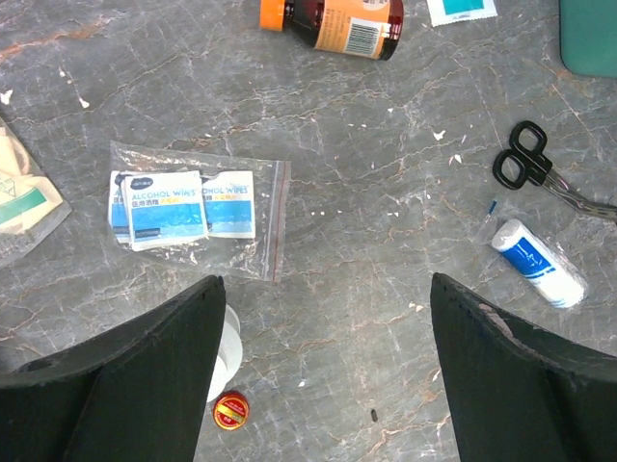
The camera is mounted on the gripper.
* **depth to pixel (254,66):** 316 millimeters
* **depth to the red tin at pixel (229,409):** 303 millimeters
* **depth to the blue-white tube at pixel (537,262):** 320 millimeters
